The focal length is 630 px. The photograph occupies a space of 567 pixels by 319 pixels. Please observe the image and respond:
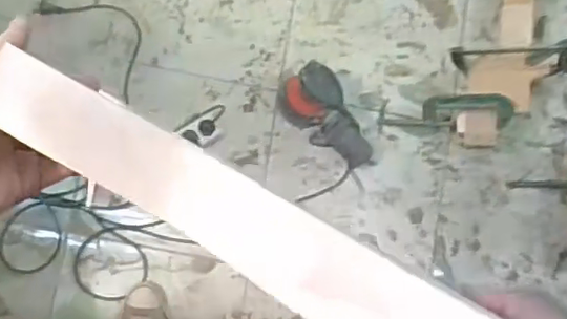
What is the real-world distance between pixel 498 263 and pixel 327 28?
64.5cm

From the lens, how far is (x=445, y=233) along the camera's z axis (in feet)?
4.82

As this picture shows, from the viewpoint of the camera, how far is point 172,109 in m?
1.35

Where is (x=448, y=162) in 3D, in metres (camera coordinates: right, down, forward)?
(0.345, 0.010, 1.453)

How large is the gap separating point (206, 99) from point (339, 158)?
1.031 ft

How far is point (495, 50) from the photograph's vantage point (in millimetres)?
1424

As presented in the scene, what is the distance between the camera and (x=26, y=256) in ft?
4.04

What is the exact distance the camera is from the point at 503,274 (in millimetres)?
1492

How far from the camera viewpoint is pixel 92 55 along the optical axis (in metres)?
1.35

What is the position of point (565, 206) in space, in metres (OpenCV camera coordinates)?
(0.596, 0.107, 1.502)

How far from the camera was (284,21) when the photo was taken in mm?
1458

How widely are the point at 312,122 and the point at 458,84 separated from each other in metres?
0.33

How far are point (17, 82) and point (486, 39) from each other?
126.4 cm

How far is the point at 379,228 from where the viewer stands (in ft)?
4.56

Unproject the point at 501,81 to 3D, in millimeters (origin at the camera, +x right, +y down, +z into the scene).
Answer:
(435, -156, 1420)

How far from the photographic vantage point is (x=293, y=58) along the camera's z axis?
1.44 meters

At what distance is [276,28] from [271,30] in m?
0.01

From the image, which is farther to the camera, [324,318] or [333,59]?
[333,59]

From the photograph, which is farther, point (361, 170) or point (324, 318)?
point (361, 170)

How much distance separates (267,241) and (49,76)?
15.0 centimetres
